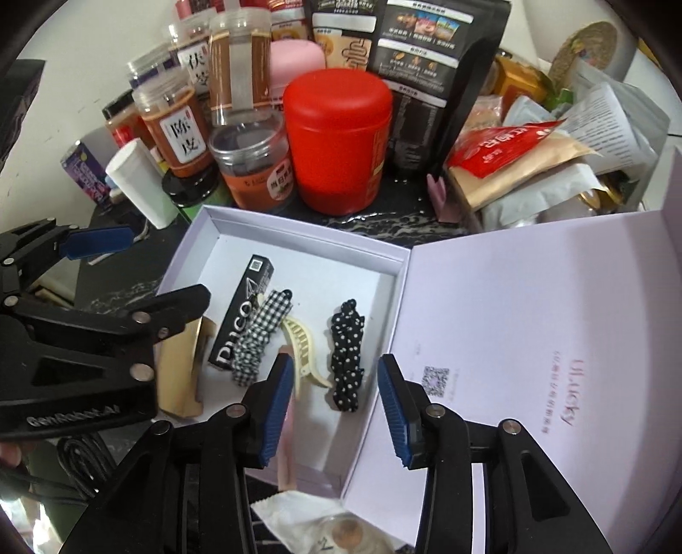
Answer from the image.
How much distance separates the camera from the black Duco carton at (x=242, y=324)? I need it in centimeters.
That's 23.2 cm.
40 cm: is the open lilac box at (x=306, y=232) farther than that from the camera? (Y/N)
N
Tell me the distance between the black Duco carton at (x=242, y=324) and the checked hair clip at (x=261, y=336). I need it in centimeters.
They're about 2.6 cm apart.
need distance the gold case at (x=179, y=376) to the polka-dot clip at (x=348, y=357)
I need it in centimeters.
approx 15.7 cm
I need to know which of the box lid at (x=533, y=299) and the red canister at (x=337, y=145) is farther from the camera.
It would be the red canister.
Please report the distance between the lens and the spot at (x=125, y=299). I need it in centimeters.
I'd say 27.1 cm.
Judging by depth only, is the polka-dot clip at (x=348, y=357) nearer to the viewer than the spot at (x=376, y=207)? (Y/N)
Y
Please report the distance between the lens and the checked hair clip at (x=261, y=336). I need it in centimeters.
Depth: 22.0 cm.
